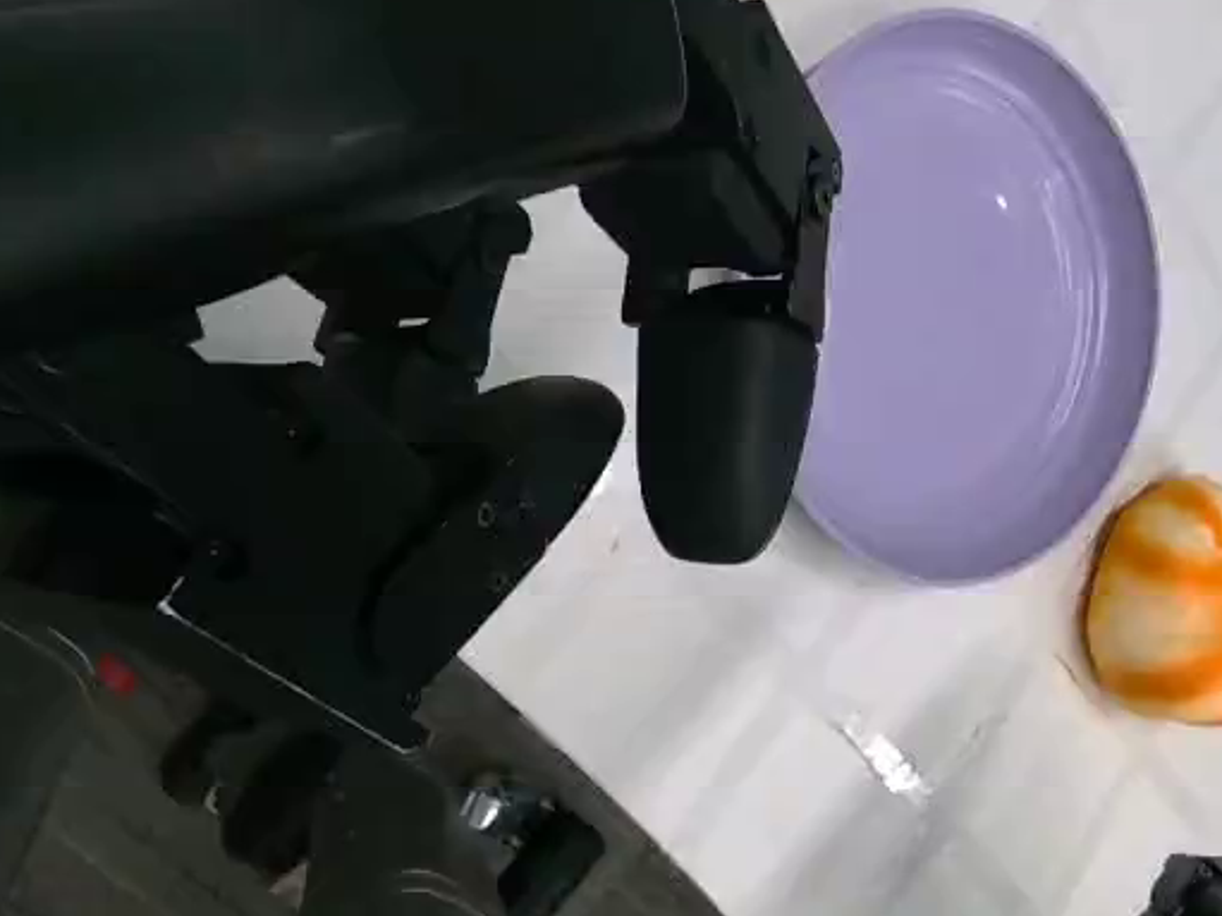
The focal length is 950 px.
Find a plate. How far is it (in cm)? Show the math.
Position in the image: (1000, 321)
Opposite edges: (970, 579), (990, 17)
Size in the image = sqrt((990 - 970)**2 + (579 - 17)**2) = 562 px
Actual size ~ 19.7 cm
Depth = focal length * actual size / size in the image = 950 * 19.7 / 562 = 33.3 cm
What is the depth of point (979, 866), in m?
0.368
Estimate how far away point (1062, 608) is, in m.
0.388
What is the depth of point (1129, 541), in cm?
38.8
